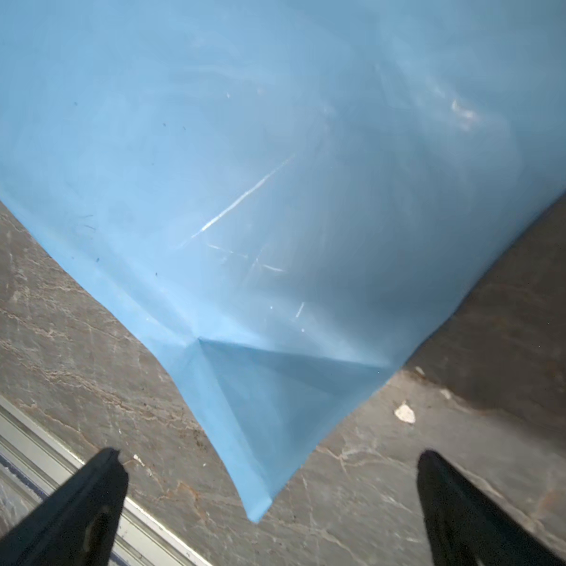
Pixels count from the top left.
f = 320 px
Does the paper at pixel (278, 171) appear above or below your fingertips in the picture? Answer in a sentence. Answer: In the picture, the paper at pixel (278, 171) is above the fingertips.
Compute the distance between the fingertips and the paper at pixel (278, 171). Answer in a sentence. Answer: From the fingertips, the distance to the paper at pixel (278, 171) comes to 3.6 in.
